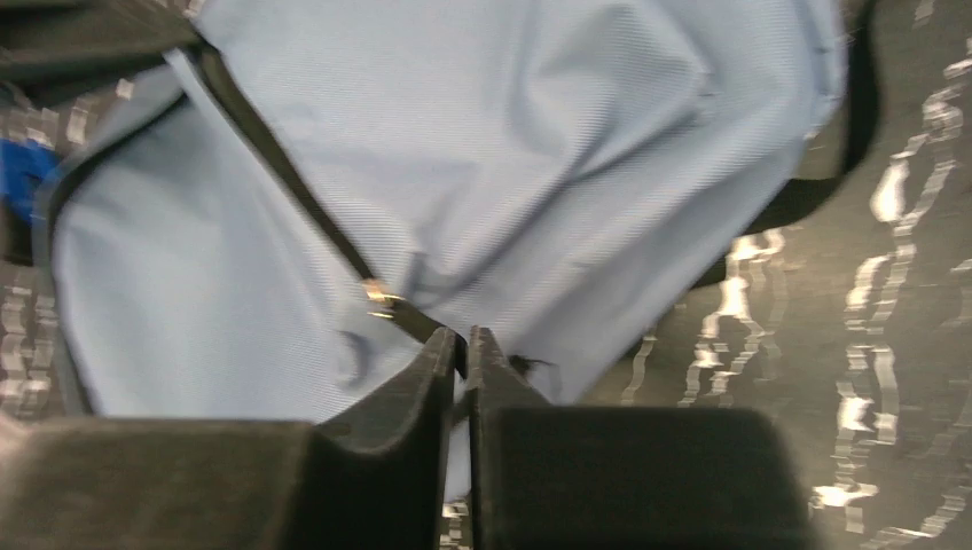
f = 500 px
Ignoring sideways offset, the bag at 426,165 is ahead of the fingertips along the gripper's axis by 3.2 in.
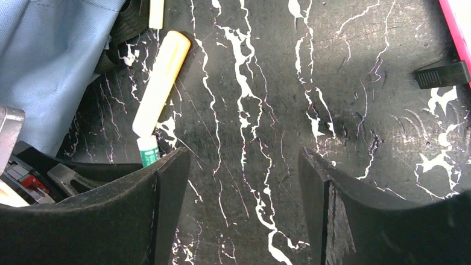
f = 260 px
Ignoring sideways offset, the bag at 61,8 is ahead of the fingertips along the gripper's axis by 4.8 in.
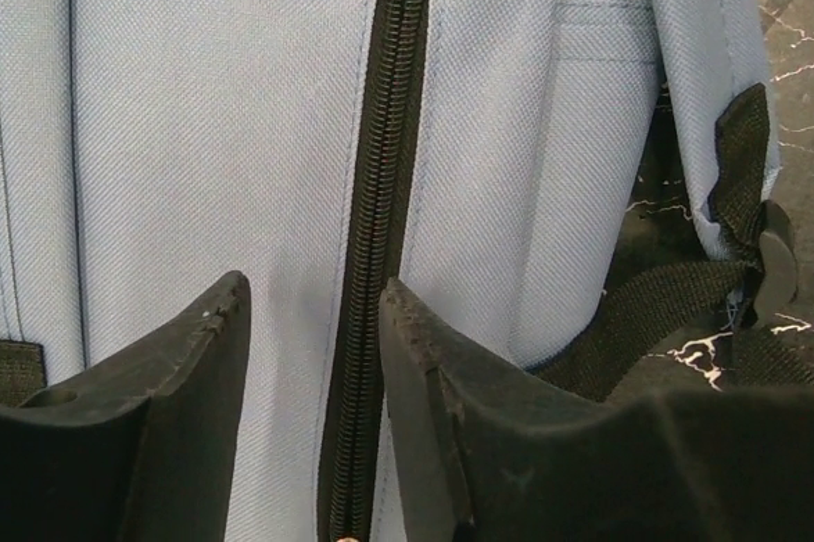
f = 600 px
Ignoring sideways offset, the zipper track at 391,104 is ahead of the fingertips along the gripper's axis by 1.4 in.
